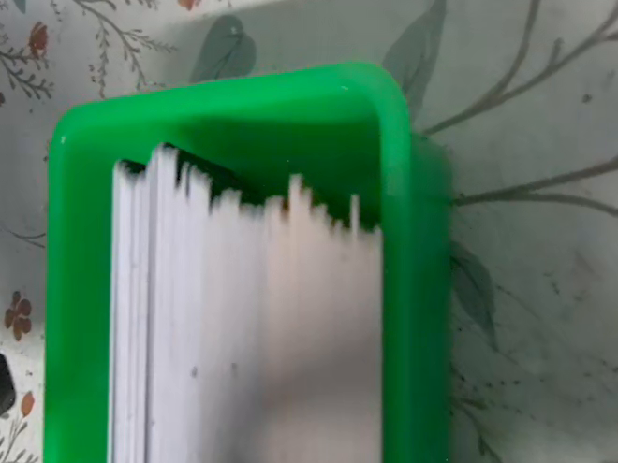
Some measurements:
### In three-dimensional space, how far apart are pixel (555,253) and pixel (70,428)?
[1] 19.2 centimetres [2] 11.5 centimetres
[2] 11.5 centimetres

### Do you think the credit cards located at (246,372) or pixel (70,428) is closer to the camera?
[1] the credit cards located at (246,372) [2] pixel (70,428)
[1] the credit cards located at (246,372)

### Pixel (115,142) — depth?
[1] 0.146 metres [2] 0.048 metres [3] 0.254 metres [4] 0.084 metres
[1] 0.146 metres

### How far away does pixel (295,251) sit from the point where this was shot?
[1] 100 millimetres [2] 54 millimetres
[1] 100 millimetres

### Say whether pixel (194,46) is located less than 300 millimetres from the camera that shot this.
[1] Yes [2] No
[1] Yes

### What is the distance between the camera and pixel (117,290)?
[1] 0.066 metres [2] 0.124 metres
[2] 0.124 metres

